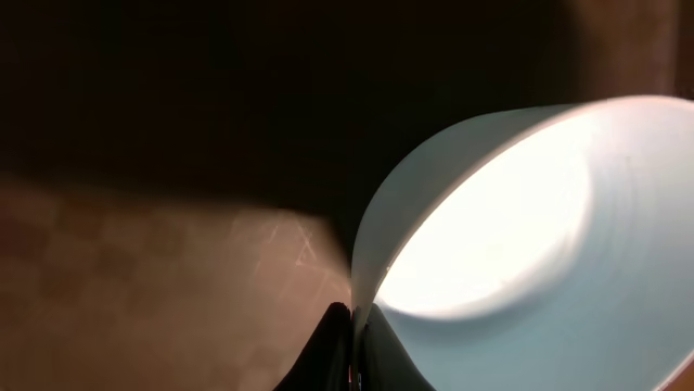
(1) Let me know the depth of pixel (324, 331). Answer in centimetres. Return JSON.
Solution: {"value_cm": 7.4}
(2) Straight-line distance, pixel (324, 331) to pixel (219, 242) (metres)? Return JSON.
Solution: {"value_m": 0.060}
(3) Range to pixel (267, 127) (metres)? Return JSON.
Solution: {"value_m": 0.109}
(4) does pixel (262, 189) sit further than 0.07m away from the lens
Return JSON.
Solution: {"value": true}
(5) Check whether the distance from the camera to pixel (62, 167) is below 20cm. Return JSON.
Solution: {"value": true}
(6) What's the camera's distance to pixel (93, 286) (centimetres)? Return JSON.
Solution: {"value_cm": 11.4}
